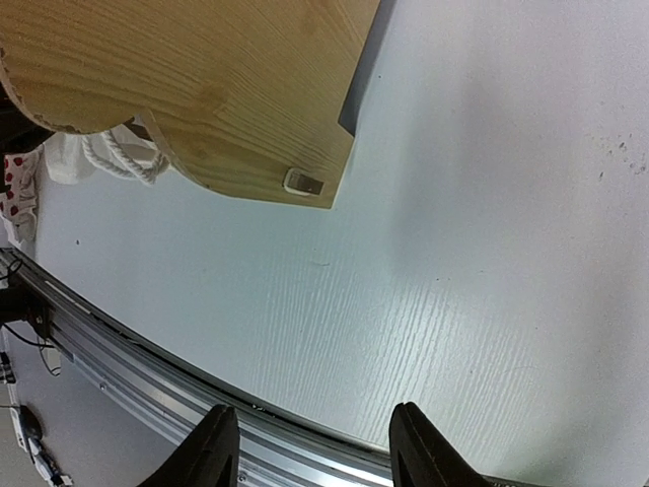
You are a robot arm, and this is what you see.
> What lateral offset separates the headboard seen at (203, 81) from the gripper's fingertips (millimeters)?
Left 41 mm
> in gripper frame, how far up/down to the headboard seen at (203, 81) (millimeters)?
Up 91 mm
